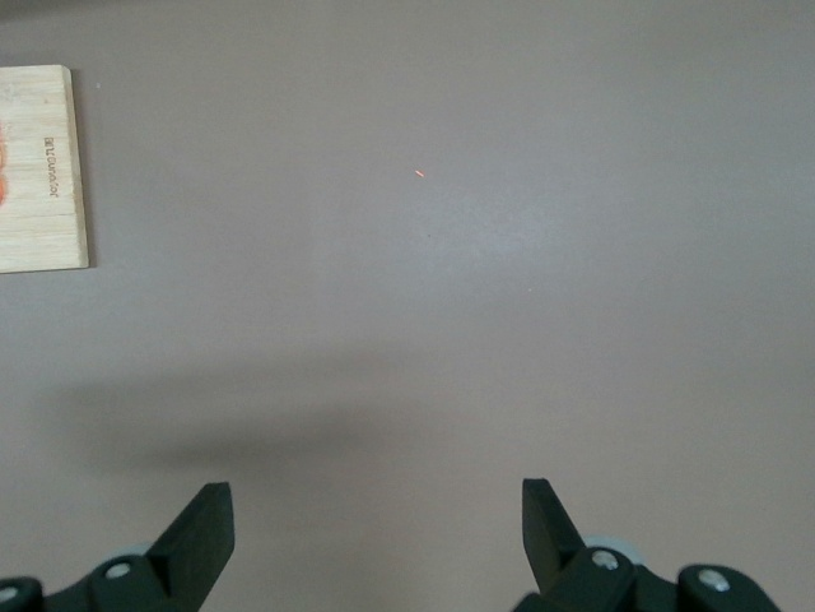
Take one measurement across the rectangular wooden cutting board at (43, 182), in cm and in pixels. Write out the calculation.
Actual span ≈ 23.9 cm
Edges: (43, 66), (43, 269)
Span in pixels = 269 - 66 = 203 px
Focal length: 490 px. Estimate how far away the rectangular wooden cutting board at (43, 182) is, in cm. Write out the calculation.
Depth = focal length · actual span / span in pixels = 490 · 23.9 / 203 = 57.7 cm
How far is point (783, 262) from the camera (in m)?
0.603
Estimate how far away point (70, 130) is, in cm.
58.3
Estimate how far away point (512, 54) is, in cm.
58.9
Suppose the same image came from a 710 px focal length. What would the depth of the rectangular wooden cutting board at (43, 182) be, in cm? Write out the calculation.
Depth = focal length · actual span / span in pixels = 710 · 23.9 / 203 = 83.6 cm
